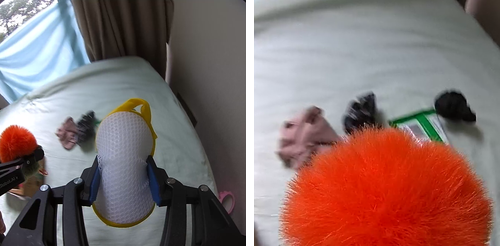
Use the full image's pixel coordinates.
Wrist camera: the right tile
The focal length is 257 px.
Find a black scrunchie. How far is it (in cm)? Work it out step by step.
Position in the image: (452, 107)
Endpoints: (433, 104), (470, 106)
Size in the image = sqrt((470 - 433)^2 + (106 - 104)^2) = 37 px
Physical size ≈ 5.5 cm
Distance from the camera = focal length * physical size / size in the image = 257 * 5.5 / 37 = 38.2 cm
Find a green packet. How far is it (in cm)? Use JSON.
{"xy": [422, 125], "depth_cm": 34.1}
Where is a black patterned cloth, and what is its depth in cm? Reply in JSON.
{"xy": [359, 109], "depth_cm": 34.0}
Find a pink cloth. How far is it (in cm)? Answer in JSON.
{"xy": [303, 137], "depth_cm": 32.4}
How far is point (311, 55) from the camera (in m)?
0.433
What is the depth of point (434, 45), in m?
0.473
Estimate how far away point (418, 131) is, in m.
0.335
